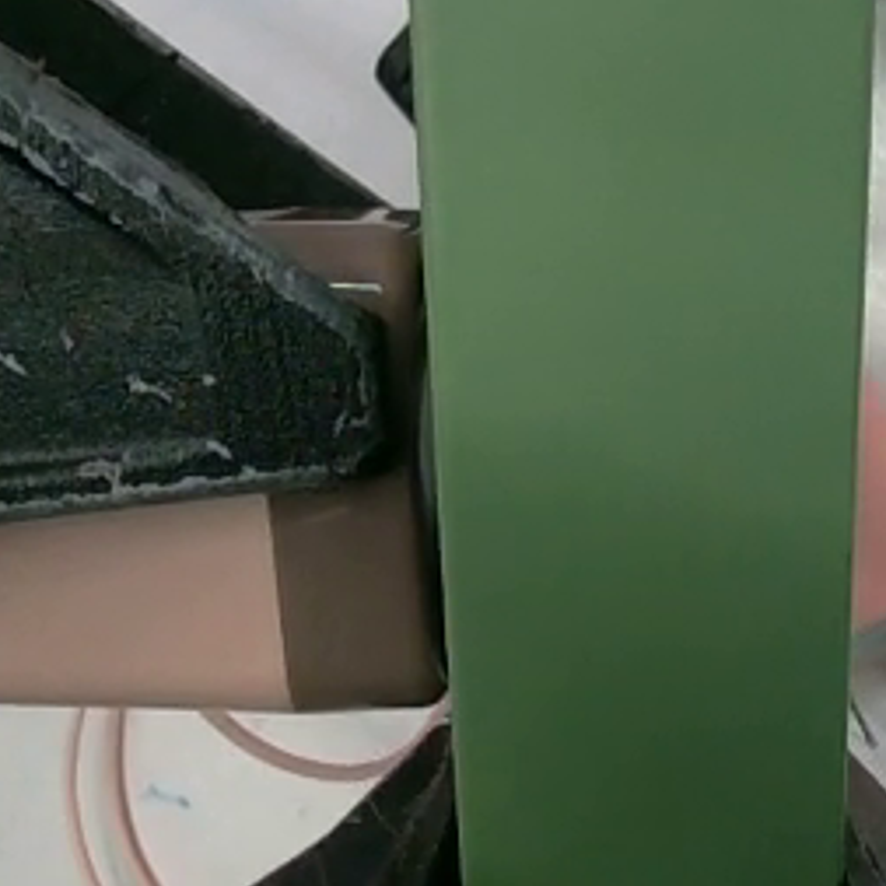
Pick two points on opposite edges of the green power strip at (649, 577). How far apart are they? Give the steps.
Real size ≈ 2.8 cm
Opposite edges: (446, 577), (849, 577)
Size in pixels = 849 - 446 = 403 px
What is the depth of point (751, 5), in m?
0.087
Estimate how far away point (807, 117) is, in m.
0.089
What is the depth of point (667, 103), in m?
0.088
